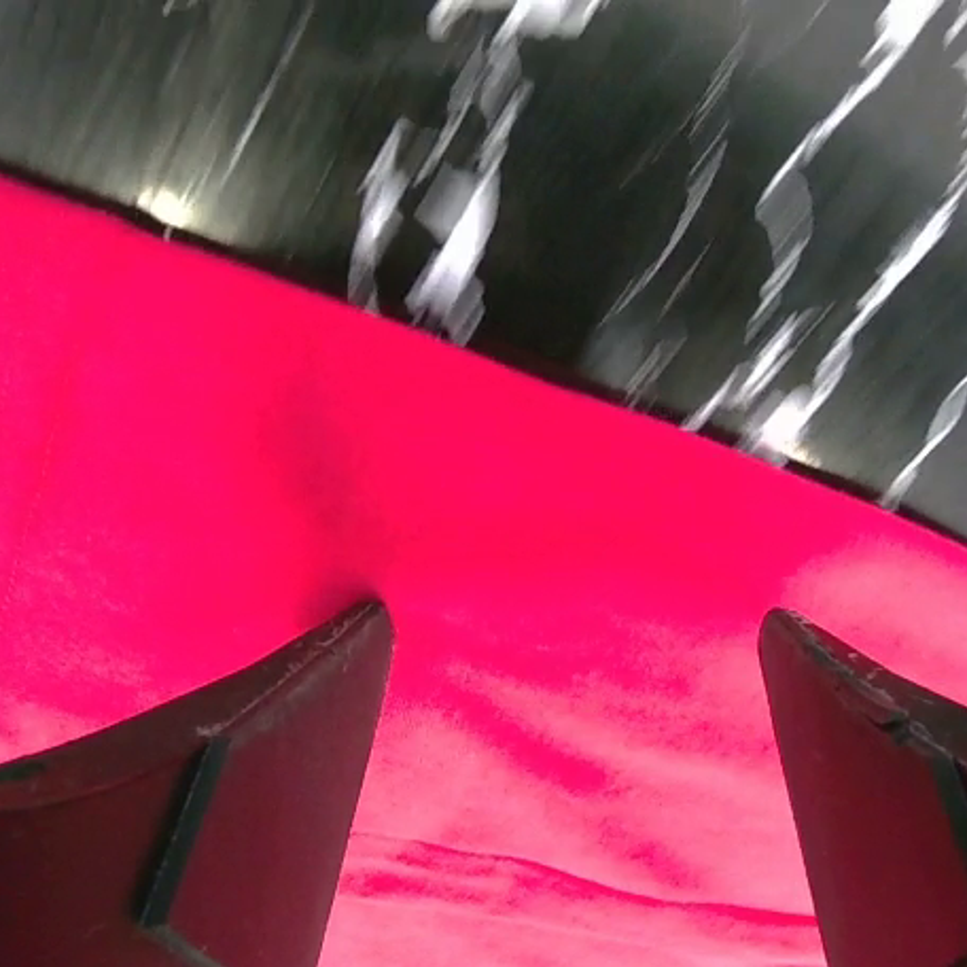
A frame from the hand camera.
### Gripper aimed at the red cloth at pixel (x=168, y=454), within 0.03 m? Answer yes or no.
no

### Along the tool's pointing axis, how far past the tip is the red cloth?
In the pointing direction, the distance still to close between the jaws and the red cloth is 0.010 m.

